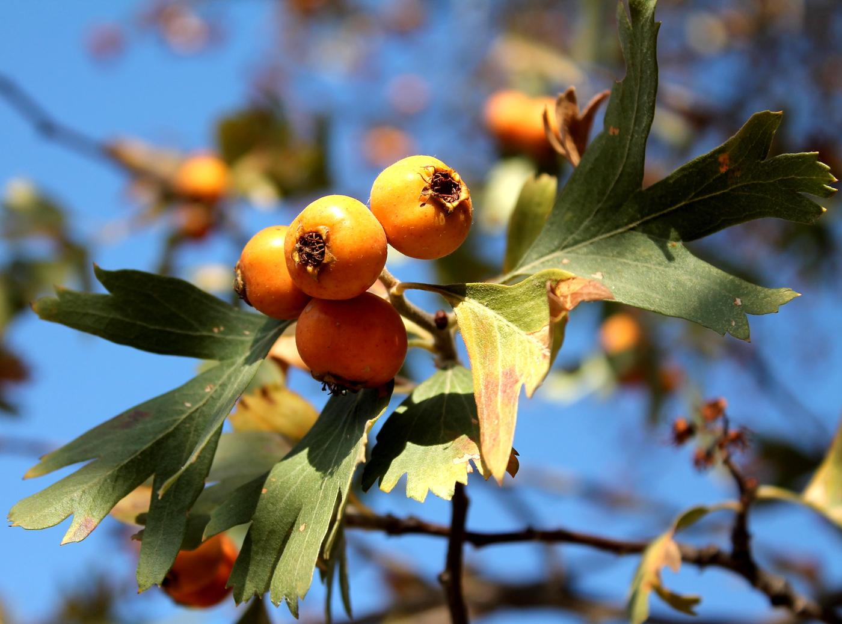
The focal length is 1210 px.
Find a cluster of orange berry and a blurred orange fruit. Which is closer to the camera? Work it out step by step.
Cluster of orange berry: at (350, 267), depth ≈ 14.8 cm
Blurred orange fruit: at (201, 573), depth ≈ 19.8 cm
Comparison: 14.8 < 19.8
Answer: cluster of orange berry
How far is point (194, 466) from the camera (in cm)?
16.1
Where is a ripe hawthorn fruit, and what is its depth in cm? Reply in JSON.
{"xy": [352, 341], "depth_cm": 15.2}
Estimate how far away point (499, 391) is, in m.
0.146
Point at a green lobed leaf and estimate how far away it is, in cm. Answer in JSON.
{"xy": [145, 435], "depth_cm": 16.4}
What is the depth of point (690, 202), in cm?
16.4
